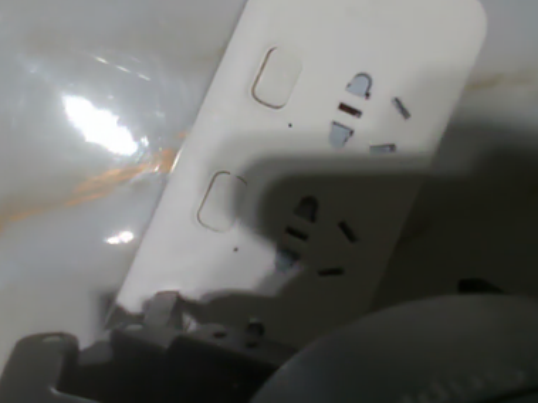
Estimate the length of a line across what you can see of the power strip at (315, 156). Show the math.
Real size ≈ 7.1 cm
Endpoints: (202, 108), (412, 199)
Size in pixels = √((412 − 202)² + (199 − 108)²) = 229 px
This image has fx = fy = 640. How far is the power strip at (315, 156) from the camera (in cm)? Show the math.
Depth = focal length × real size ÷ size in pixels = 640 × 7.1 ÷ 229 = 19.8 cm
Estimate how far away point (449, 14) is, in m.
0.20
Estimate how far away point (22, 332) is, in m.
0.22
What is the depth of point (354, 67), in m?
0.20
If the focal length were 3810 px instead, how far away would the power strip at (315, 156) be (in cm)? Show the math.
Depth = focal length × real size ÷ size in pixels = 3810 × 7.1 ÷ 229 = 118.1 cm
